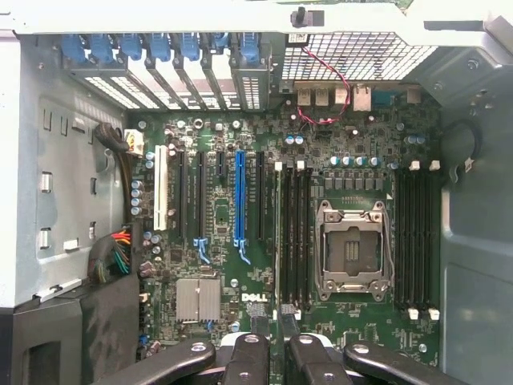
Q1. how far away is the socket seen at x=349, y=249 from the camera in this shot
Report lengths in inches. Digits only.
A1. 12.9

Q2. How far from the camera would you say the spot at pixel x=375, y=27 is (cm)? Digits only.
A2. 18.3

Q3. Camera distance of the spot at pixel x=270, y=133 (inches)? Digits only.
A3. 13.2

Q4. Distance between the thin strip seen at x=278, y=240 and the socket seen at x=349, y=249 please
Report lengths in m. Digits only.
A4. 0.077

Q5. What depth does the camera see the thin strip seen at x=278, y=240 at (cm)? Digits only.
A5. 31.8

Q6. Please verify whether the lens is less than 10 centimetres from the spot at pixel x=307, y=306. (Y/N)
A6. N

